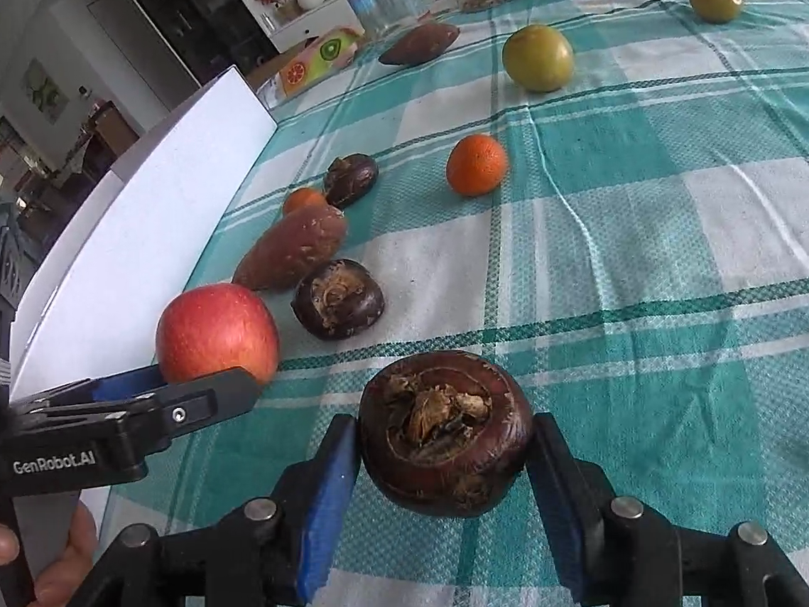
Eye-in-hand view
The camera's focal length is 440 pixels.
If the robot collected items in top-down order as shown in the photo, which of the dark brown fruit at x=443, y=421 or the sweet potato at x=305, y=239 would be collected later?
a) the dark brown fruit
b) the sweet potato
a
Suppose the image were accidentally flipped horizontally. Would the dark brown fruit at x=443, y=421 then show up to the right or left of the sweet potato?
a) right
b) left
b
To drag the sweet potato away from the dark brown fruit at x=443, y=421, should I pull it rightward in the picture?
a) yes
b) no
b
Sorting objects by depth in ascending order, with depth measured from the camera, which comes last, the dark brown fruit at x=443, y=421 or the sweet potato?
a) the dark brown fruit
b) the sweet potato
b
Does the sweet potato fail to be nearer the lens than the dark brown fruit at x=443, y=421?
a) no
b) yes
b
